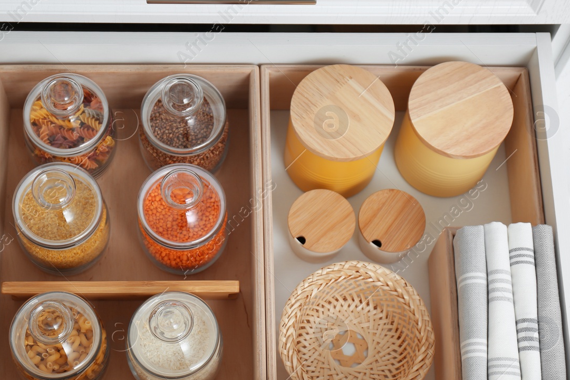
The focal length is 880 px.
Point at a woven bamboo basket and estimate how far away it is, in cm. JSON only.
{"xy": [355, 336], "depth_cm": 104.3}
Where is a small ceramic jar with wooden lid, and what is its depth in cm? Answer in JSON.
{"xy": [452, 127], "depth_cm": 101.5}
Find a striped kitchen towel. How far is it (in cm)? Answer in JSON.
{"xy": [501, 324], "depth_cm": 93.6}
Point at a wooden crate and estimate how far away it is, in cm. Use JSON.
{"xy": [122, 249], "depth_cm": 106.1}
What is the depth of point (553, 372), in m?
0.920
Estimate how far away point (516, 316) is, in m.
0.944
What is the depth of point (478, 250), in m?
0.960
